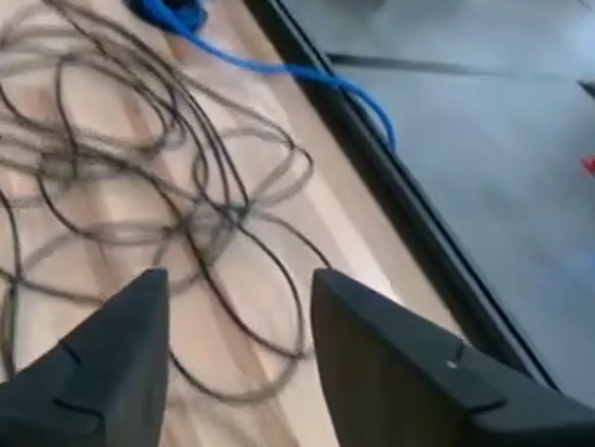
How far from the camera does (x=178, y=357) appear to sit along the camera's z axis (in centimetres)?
24.9

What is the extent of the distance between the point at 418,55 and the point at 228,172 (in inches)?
97.55

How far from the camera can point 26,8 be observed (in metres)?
0.33

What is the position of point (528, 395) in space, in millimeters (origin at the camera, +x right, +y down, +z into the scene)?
(24, 18, 67)

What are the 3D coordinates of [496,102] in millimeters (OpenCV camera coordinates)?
(858, -541, 2748)

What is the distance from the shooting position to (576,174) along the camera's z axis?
8.816ft

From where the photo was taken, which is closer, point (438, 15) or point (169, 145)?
point (169, 145)

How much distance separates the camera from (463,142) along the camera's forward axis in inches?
92.81

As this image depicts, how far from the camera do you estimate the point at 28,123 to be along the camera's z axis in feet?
0.90

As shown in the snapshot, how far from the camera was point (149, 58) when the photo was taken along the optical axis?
1.177ft

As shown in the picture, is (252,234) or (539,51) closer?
(252,234)

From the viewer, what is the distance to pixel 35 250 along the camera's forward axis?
0.24m

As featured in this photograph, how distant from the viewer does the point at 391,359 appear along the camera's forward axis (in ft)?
0.25

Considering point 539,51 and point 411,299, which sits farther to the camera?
point 539,51

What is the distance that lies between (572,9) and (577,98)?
1.22 meters

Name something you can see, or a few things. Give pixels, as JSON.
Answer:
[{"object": "cords", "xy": [84, 129]}, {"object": "blue cable", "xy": [176, 17]}]

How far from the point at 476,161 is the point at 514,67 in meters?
1.04

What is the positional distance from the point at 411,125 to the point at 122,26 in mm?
1961
